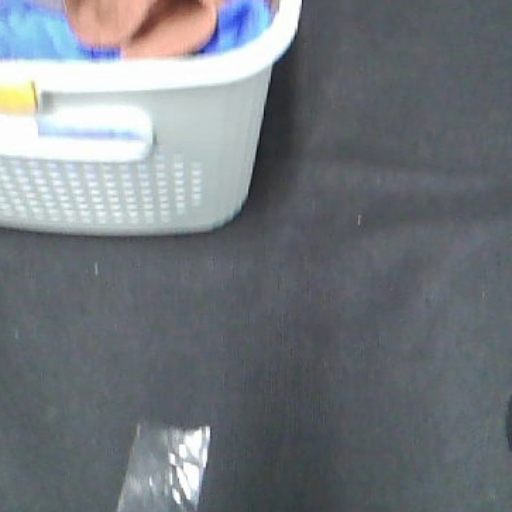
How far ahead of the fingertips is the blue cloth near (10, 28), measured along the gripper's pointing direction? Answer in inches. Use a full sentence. Measured along the approach axis, the fingertips are short of the blue cloth near (10, 28) by 15.4 in.
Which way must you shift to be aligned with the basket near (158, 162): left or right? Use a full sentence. To grasp the basket near (158, 162), the jaws have to slide left.
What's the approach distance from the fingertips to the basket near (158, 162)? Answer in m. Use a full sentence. The along-axis distance from the fingertips to the basket near (158, 162) works out to 0.268 m.
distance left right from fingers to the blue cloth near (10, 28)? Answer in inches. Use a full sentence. The lateral move that lines the hand up with the blue cloth near (10, 28) is 5.9 in left.
